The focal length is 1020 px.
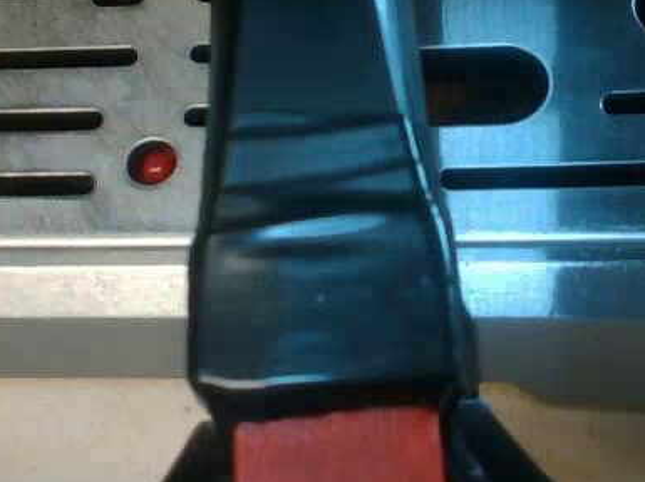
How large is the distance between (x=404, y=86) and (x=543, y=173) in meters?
0.108

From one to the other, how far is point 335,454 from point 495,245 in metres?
0.117

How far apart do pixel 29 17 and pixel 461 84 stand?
10.0cm

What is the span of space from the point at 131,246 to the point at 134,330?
18 millimetres

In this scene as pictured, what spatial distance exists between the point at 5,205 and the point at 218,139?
0.129 metres

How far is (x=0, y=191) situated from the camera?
8.69 inches

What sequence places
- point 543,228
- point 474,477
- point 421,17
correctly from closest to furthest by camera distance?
1. point 474,477
2. point 543,228
3. point 421,17

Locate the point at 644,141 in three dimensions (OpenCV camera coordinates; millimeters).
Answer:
(64, -20, 205)

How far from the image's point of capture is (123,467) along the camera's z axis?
251 mm

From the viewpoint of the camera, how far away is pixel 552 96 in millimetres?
211

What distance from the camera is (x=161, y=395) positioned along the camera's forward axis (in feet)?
0.843

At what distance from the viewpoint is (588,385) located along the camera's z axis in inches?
8.67

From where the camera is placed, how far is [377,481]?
8.9 centimetres

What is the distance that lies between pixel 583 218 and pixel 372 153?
11.1 centimetres

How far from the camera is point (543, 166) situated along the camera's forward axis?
0.206 metres

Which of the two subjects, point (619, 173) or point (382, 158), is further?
point (619, 173)

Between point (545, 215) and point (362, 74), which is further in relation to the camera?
point (545, 215)

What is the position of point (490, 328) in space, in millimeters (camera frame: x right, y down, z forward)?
(33, 17, 203)

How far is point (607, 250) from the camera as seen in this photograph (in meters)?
0.197

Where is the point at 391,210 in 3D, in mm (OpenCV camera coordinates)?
(6, -3, 97)

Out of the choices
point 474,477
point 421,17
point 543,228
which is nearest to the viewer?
point 474,477

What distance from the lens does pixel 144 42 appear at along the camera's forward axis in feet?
0.756

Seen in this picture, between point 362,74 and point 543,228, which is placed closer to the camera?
point 362,74
